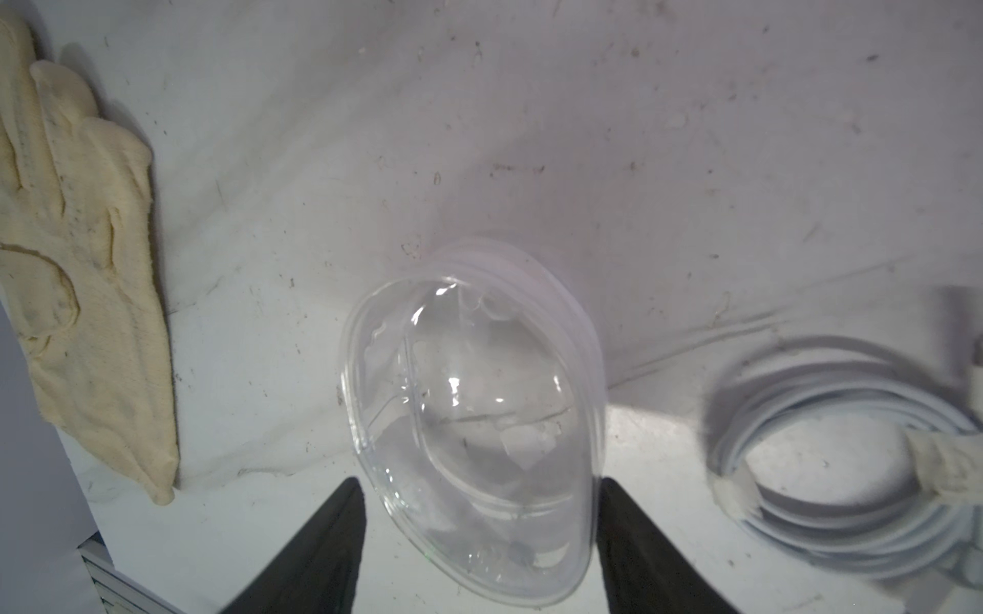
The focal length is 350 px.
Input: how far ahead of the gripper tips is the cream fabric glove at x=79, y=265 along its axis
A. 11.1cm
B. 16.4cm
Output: A
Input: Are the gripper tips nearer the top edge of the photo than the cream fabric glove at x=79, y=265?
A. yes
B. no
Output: B
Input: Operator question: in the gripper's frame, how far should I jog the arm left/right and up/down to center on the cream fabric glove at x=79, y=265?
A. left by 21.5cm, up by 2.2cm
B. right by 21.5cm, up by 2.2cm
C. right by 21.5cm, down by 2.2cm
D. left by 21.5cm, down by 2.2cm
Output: A
